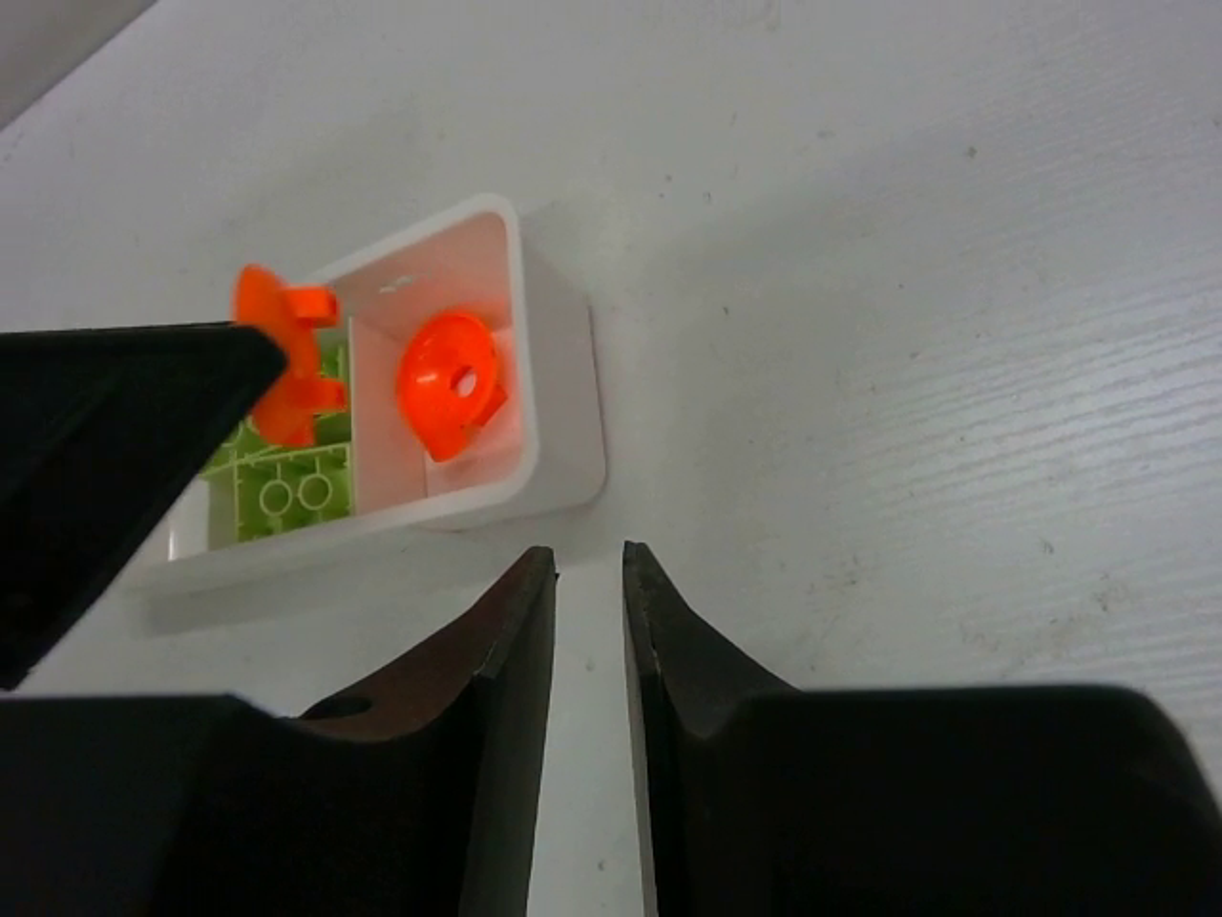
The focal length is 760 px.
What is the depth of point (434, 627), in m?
0.295
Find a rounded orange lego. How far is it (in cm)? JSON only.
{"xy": [453, 383], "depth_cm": 28.3}
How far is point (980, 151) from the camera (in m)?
0.226
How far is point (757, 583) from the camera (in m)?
0.236
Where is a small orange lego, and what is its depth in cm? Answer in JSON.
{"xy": [289, 352], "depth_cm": 18.4}
